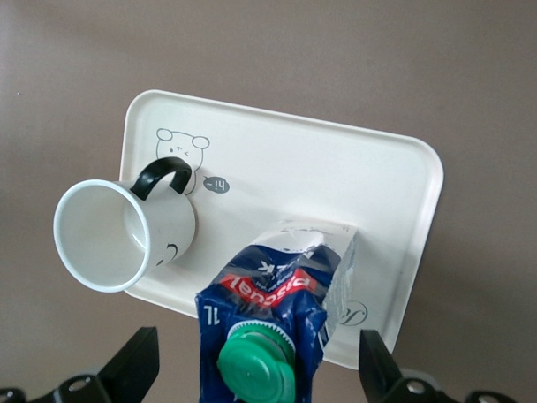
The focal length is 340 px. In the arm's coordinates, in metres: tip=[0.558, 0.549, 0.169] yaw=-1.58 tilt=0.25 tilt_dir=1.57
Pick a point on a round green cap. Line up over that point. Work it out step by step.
Round green cap: at (256, 361)
Spot straight below the gripper: (262, 337)
Error right in the image ≈ 0.007 m
Error up in the image ≈ 0.006 m (measured in the arm's xy plane; from this camera angle, the point appears below the landing spot)
Image right, in the arm's axes = (cos(yaw), sin(yaw)) = (cos(-1.58), sin(-1.58)) = (-0.009, -1.000)
Image up, in the arm's axes = (-sin(yaw), cos(yaw)) = (1.000, -0.009)
Move = error right × image right + error up × image up = 0.007 × (-0.009, -1.000) + 0.006 × (1.000, -0.009) = (0.006, -0.007) m
New position = tip + move = (0.558, 0.549) + (0.006, -0.007) = (0.564, 0.542) m
Distance to move = √(0.006² + (-0.007)²) = 0.009 m
Lined up before moving (within 0.02 m)? 0.009 < 0.02, so yes
